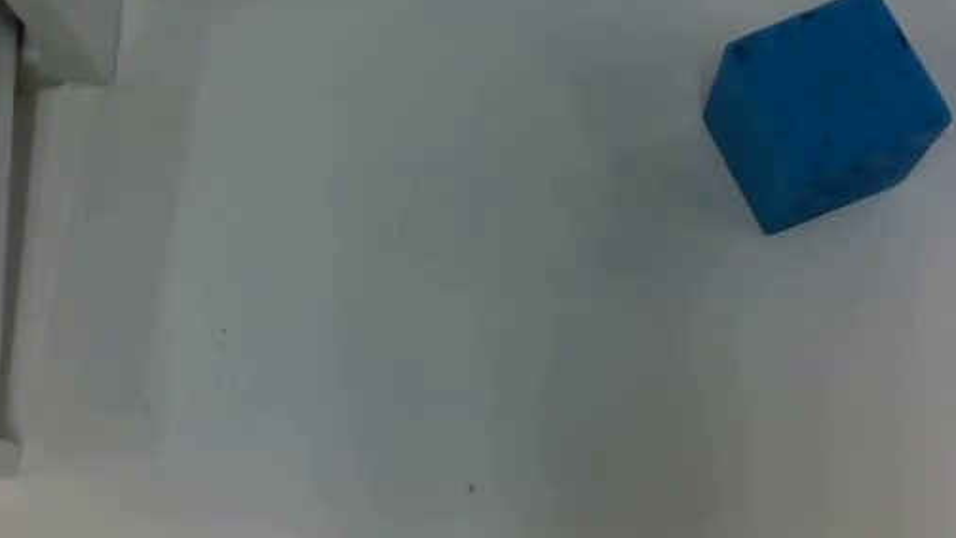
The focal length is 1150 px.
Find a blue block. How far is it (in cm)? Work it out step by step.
Location: (825, 109)
Endpoints: (722, 159), (919, 60)
Apparent size = √((919 - 722)² + (159 - 60)²) = 220 px
True size ≈ 6.8 cm
Distance = focal length × true size / apparent size = 1150 × 6.8 / 220 = 35.5 cm
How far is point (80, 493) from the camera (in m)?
0.38
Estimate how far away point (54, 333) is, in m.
0.40
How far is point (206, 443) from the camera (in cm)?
38.5
